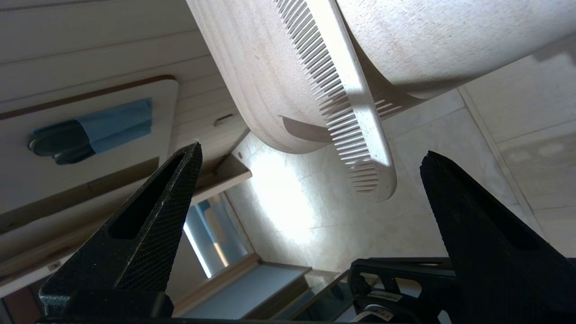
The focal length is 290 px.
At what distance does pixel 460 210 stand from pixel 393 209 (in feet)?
4.08

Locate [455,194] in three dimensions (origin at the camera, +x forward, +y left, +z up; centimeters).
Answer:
(9.6, -5.5, -0.9)

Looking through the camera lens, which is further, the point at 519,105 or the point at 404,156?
the point at 404,156

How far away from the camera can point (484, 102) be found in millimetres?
789

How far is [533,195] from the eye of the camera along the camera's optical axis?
805 millimetres

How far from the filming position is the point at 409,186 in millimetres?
1132

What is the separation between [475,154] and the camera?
874 millimetres

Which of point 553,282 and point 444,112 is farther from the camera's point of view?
point 444,112

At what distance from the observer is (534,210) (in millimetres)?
822

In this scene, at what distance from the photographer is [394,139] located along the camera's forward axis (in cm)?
107.2

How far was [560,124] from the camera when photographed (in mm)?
689

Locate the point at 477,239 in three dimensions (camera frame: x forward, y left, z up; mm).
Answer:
(85, -55, -21)

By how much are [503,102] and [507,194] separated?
286 millimetres

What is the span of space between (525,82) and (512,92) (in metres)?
0.04

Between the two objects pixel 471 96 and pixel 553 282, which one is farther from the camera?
pixel 471 96

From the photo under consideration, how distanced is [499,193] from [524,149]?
161 millimetres

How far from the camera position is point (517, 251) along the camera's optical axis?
0.07 meters
